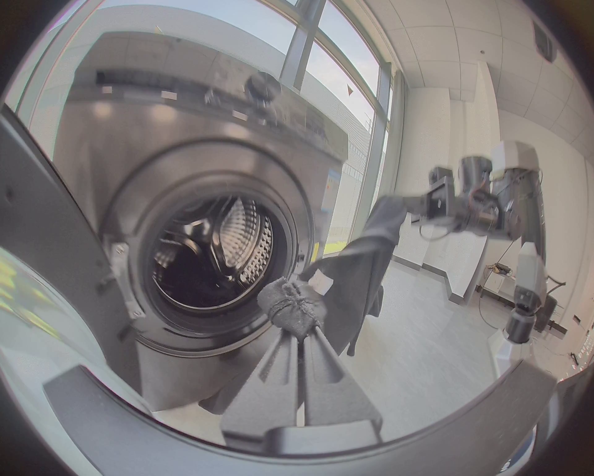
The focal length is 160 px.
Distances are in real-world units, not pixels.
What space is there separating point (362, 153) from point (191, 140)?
2012 mm

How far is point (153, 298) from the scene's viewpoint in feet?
0.654

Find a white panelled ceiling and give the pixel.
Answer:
[483,38]

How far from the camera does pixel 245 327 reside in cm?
36.3

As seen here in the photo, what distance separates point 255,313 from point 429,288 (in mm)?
1992

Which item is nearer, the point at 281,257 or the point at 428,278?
the point at 281,257

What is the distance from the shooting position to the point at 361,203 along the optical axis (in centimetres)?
197.3

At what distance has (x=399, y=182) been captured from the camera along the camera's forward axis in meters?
2.048

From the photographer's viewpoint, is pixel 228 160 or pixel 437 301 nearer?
pixel 228 160

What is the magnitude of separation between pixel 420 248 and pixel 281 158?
2559 mm

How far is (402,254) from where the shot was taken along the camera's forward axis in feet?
7.201

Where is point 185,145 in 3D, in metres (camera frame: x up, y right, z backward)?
(0.125, -0.151, -0.172)

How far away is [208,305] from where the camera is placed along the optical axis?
0.358 metres

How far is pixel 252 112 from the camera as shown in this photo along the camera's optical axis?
20.7 centimetres

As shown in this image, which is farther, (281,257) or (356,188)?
(356,188)

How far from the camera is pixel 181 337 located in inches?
9.79

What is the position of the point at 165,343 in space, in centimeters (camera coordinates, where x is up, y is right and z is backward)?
(-20.7, -25.8, -22.3)

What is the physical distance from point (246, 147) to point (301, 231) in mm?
227
